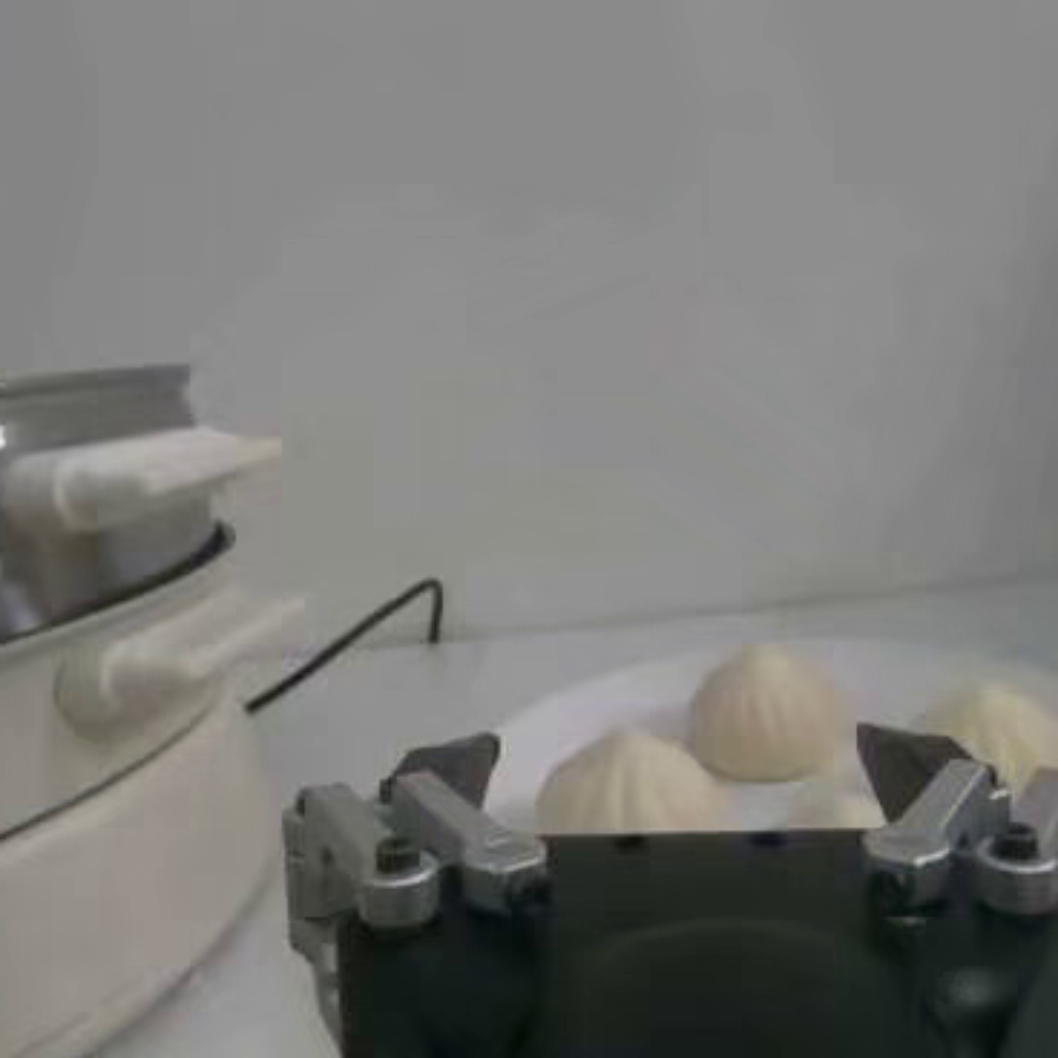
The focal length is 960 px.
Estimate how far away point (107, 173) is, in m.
0.612
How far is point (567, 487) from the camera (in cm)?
68.9
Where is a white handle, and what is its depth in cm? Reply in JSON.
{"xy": [90, 487], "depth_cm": 27.7}
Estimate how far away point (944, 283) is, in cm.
67.7
